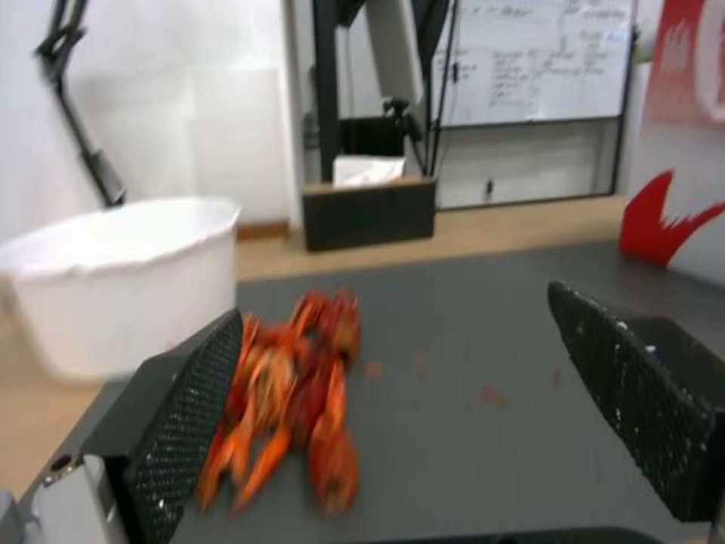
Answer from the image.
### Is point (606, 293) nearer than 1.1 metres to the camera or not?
yes

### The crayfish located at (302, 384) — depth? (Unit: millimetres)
281 millimetres

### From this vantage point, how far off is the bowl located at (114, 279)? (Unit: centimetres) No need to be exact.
31 centimetres

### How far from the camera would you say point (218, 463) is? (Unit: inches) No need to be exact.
9 inches

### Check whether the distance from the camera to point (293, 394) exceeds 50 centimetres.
no

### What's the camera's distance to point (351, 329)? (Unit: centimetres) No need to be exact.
34 centimetres

